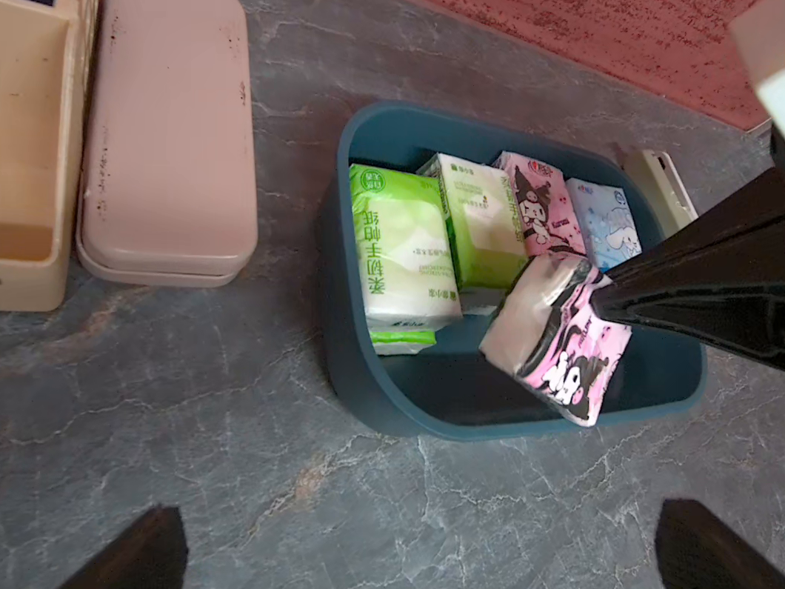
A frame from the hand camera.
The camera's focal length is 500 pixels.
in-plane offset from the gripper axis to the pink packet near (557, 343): Right by 5 centimetres, down by 3 centimetres
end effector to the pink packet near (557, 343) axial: 10 centimetres
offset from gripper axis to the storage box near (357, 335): Left by 3 centimetres, down by 3 centimetres
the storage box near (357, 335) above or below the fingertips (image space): Above
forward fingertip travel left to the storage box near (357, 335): 10 centimetres
